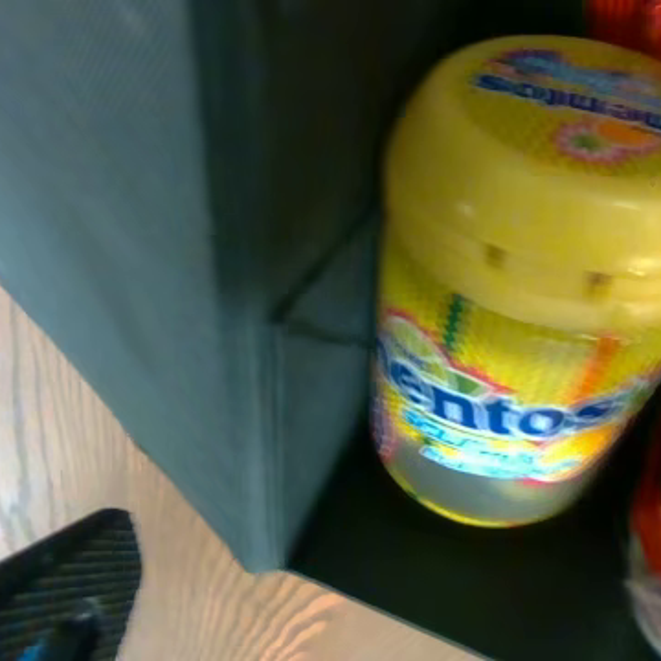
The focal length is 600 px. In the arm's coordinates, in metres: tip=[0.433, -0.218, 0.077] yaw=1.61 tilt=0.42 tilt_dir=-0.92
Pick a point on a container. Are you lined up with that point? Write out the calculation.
Container: pixel (571, 166)
Going straight down, the gripper lands at: (444, 447)
Gap right in the image: about 0.012 m
Gap up in the image: about 0.056 m
Image right, in the arm's axes = (cos(yaw), sin(yaw)) = (cos(1.61), sin(1.61)) = (-0.039, 0.999)
Image up, in the arm's axes = (-sin(yaw), cos(yaw)) = (-0.999, -0.039)
Move = gap right * image right + gap up * image up = 0.012 * (-0.039, 0.999) + 0.056 * (-0.999, -0.039) = (-0.056, 0.010) m
New position = tip + move = (0.433, -0.218) + (-0.056, 0.010) = (0.377, -0.208) m
Distance to move = sqrt((-0.056)^2 + 0.010^2) = 0.057 m
Lined up (within 0.02 m)? 0.057 >= 0.02, so no
